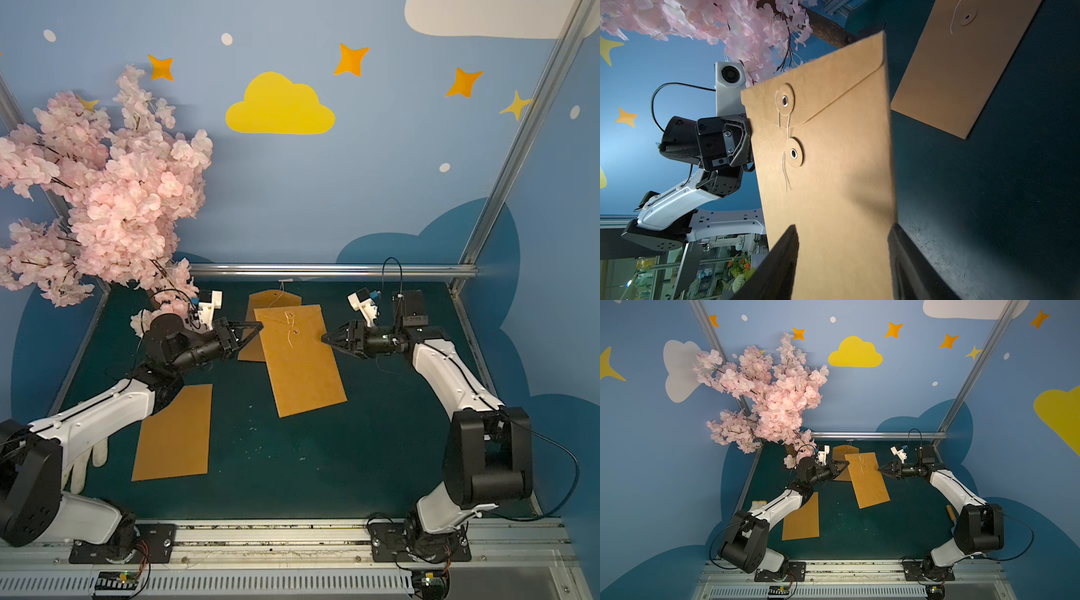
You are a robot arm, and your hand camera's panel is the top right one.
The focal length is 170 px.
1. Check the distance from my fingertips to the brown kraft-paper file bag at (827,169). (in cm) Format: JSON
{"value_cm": 4.3}
